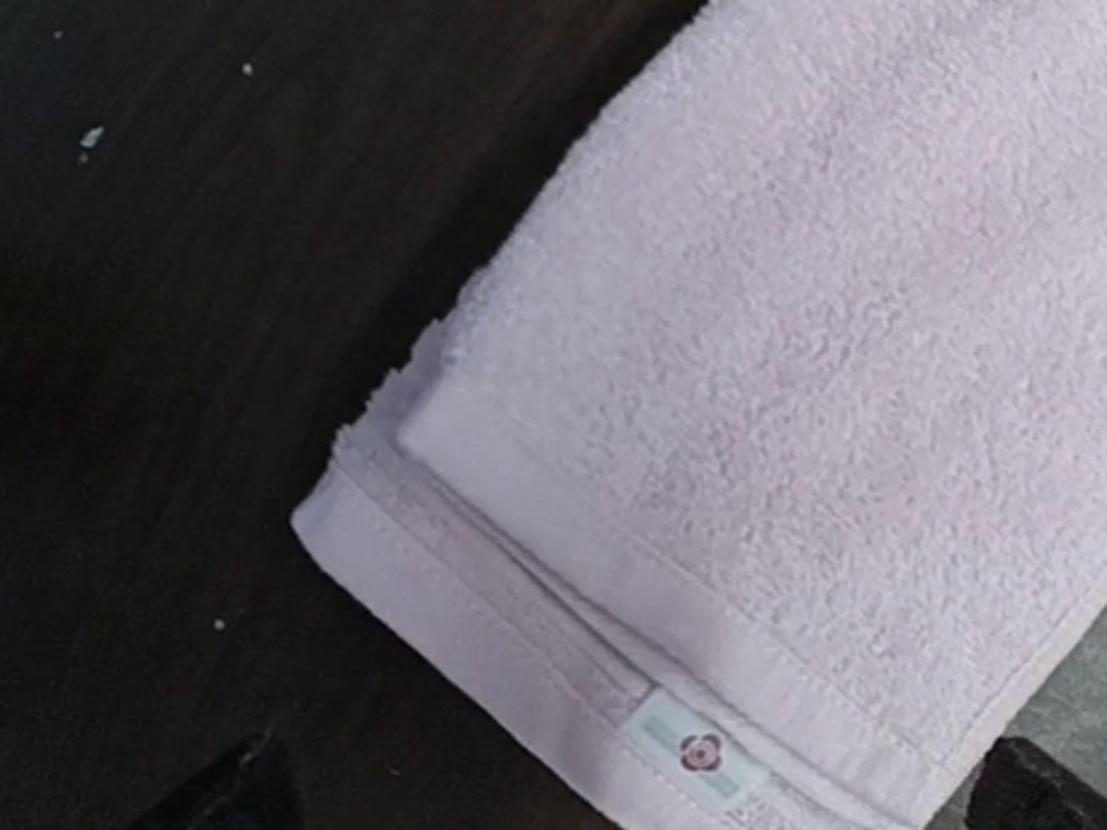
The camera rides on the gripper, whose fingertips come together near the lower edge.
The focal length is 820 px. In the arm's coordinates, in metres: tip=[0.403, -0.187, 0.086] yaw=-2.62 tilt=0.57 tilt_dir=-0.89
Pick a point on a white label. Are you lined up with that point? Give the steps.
White label: at (680, 743)
Where the gripper would land: (667, 683)
Gap right in the picture ≈ 0.003 m
Gap up in the picture ≈ -0.013 m
Picture right, in the arm's axes = (cos(yaw), sin(yaw)) = (cos(-2.62), sin(-2.62)) = (-0.867, -0.498)
Picture up, in the arm's axes = (-sin(yaw), cos(yaw)) = (0.498, -0.867)
Move = gap right × picture right + gap up × picture up = 0.003 × (-0.867, -0.498) + (-0.013) × (0.498, -0.867) = (-0.009, 0.010) m
New position = tip + move = (0.403, -0.187) + (-0.009, 0.010) = (0.394, -0.177) m
Distance to move = √((-0.009)² + 0.010²) = 0.013 m
Lined up (within 0.02 m)? 0.013 < 0.02, so yes
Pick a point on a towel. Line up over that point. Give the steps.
Towel: at (875, 331)
Where the gripper would land: (667, 683)
Gap right in the picture ≈ 0.041 m
Gap up in the picture ≈ 0.070 m
Picture right, in the arm's axes = (cos(yaw), sin(yaw)) = (cos(-2.62), sin(-2.62)) = (-0.867, -0.498)
Picture up, in the arm's axes = (-sin(yaw), cos(yaw)) = (0.498, -0.867)
Move = gap right × picture right + gap up × picture up = 0.041 × (-0.867, -0.498) + 0.070 × (0.498, -0.867) = (-0.001, -0.081) m
New position = tip + move = (0.403, -0.187) + (-0.001, -0.081) = (0.402, -0.268) m
Distance to move = √((-0.001)² + (-0.081)²) = 0.081 m
Lined up before the move (within 0.02 m)? 0.081 ≥ 0.02, so no
